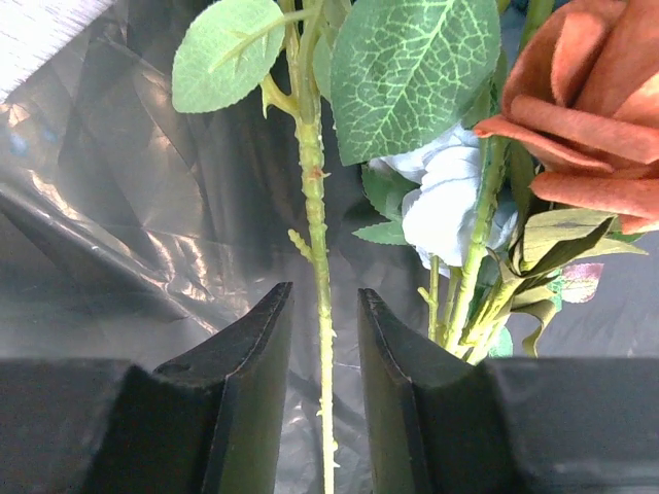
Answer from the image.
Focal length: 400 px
distance from fingertips to the brown rose at 580,103: 4 inches.
